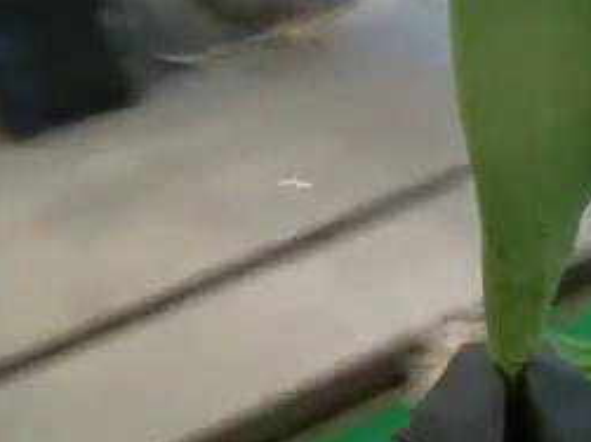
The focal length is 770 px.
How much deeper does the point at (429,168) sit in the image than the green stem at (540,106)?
7.3 feet
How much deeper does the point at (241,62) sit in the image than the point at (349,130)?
2.0 feet
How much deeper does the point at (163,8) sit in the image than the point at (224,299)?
4.7 feet
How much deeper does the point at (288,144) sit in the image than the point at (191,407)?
3.0 feet
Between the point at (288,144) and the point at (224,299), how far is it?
2.6 feet
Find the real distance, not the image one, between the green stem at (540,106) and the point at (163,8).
11.4 feet
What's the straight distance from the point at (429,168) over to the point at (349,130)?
1.3 feet
